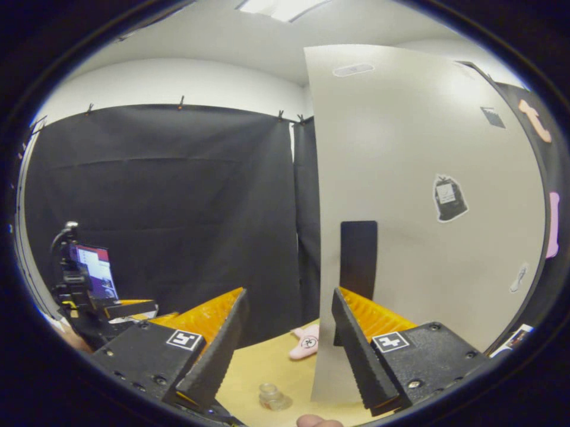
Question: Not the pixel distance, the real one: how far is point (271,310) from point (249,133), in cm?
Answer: 126.1 centimeters

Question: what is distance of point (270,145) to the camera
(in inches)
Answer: 45.3 inches

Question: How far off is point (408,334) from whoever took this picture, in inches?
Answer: 2.4 inches

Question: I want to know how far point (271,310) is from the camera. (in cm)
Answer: 104.1 centimeters

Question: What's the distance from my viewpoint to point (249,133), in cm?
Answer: 107.9 centimeters

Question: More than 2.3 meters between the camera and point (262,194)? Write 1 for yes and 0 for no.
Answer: 0

